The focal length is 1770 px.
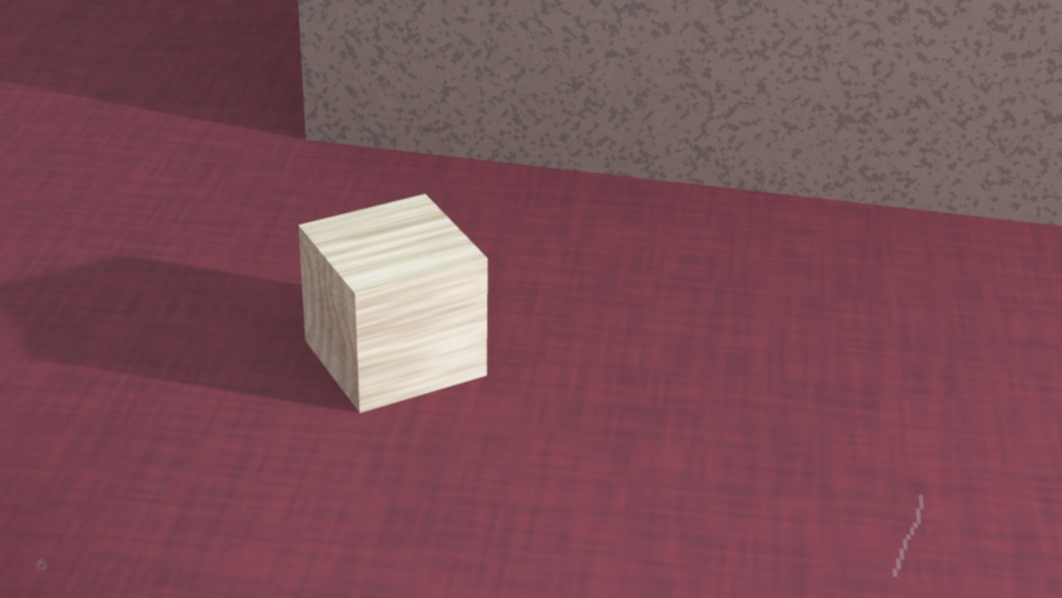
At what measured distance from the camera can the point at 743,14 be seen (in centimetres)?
37.3

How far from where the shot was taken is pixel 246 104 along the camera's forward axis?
0.42 meters

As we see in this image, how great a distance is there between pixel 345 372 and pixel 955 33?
0.476 feet

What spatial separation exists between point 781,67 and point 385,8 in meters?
0.09

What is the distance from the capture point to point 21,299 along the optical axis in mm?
352

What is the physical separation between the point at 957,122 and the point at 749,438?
0.10 m

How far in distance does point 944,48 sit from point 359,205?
128 mm

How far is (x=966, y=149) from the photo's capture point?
0.38 meters

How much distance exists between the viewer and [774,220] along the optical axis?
38.4 centimetres

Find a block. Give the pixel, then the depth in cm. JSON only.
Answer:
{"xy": [394, 301], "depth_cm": 31.4}

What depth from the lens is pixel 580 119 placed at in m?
0.39

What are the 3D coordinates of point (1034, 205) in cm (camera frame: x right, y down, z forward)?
(10.9, -2.0, 38.3)

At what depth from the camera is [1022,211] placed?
0.39 m

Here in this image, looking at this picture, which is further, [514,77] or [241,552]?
[514,77]

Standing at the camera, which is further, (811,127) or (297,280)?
(811,127)

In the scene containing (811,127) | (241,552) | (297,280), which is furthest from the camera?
(811,127)

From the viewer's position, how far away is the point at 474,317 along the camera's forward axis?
325 millimetres

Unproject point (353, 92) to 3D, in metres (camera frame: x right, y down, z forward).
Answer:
(-0.040, -0.047, 0.401)
